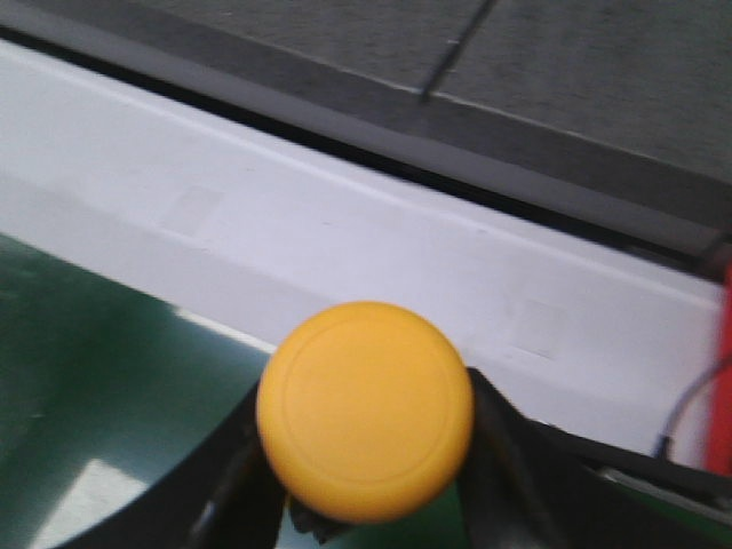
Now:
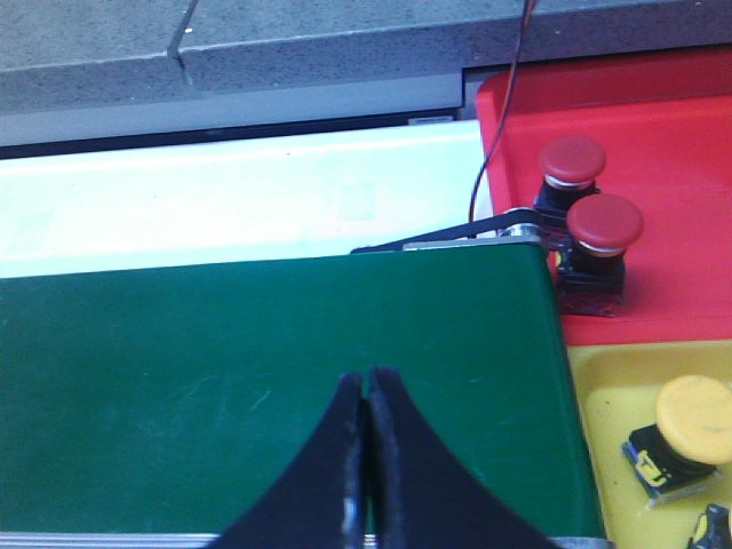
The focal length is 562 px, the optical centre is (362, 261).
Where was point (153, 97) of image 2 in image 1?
[376, 122]
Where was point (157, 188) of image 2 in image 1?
[337, 212]
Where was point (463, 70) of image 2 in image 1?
[730, 234]
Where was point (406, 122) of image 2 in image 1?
[628, 248]
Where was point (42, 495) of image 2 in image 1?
out of view
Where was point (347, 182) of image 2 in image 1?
[544, 298]
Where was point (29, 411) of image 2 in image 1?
hidden
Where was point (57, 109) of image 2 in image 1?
[272, 89]
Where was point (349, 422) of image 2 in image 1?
on the gripper
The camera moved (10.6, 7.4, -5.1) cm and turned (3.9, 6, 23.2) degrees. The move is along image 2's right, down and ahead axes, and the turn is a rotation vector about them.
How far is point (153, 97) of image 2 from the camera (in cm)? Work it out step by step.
Same point in image 1: (376, 122)
Lens distortion: small
With the camera's turn undone = (376, 122) rotated by (-3.9, -6, -23.2) degrees = (271, 177)
Parallax in x = 271 - 153 = 118 px
Pixels from centre = 271 - 362 = -91 px
Depth = (focal length * move right - pixels from centre * move ahead) / parallax = (562 * 10.6 - (-91) * (-5.1)) / 118 = (5957.2 - 464.1) / 118 = 5493.1 / 118 = 46.6 cm
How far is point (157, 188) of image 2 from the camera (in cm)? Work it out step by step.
Same point in image 1: (337, 212)
Lens distortion: small
With the camera's turn undone = (337, 212) rotated by (-3.9, -6, -23.2) degrees = (269, 275)
Parallax in x = 269 - 157 = 112 px
Pixels from centre = 269 - 362 = -93 px
Depth = (focal length * move right - pixels from centre * move ahead) / parallax = (562 * 10.6 - (-93) * (-5.1)) / 112 = (5957.2 - 474.3) / 112 = 5482.9 / 112 = 49.0 cm
